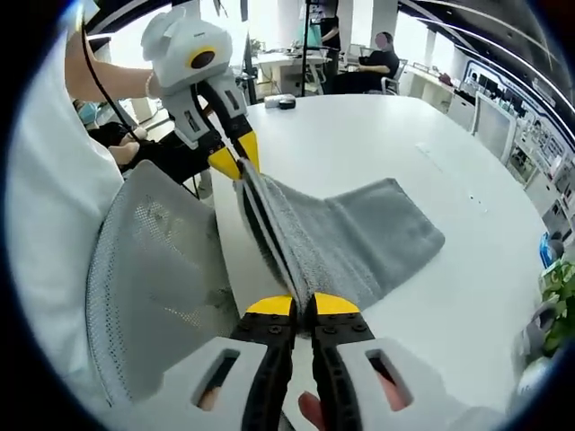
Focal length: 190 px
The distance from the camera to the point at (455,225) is 30cm.
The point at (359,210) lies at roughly 32cm from the camera.
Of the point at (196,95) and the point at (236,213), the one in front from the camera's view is the point at (196,95).
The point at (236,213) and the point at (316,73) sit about 235cm from each other.
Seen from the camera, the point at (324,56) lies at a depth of 178cm.
